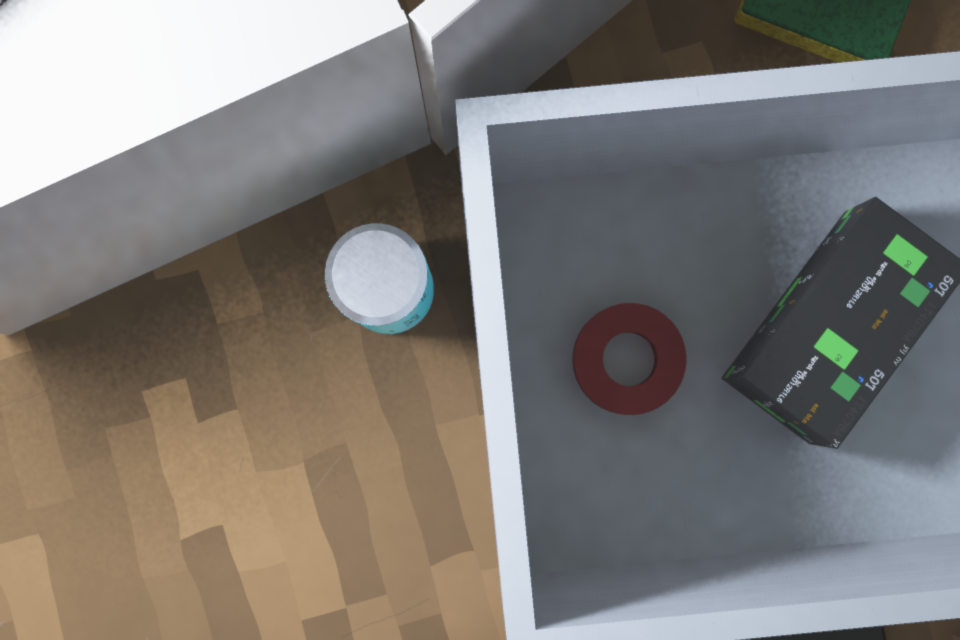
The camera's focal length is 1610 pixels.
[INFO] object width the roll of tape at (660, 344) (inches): 2.6
